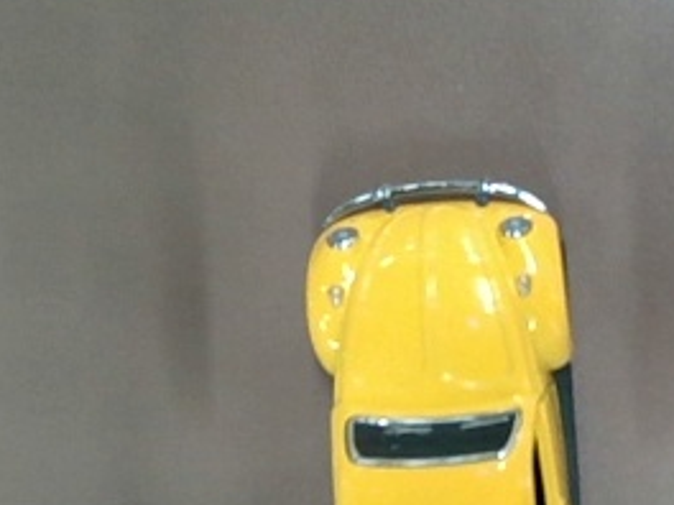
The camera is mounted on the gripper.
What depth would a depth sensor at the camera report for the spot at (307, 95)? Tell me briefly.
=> 19 centimetres.
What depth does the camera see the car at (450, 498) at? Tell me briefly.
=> Roughly 16 centimetres.
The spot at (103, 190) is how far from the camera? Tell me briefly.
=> Approximately 20 centimetres.
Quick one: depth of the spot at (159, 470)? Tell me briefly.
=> 21 centimetres, roughly.
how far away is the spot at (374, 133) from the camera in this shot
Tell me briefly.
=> The depth is 19 centimetres.
